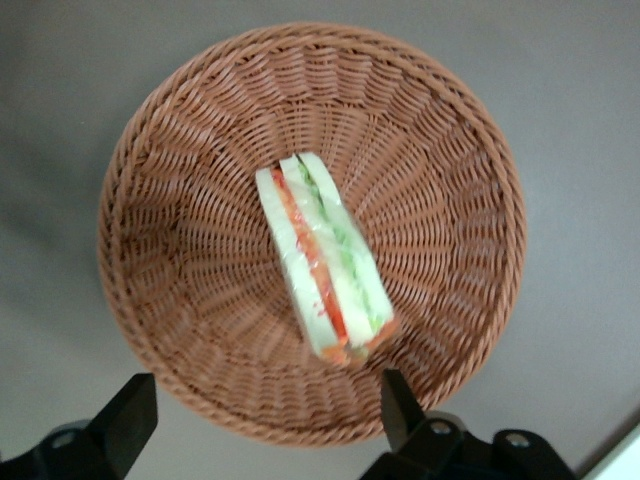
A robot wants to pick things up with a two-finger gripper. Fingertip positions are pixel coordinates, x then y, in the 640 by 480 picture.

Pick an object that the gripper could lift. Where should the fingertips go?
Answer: [[279, 315], [409, 319]]

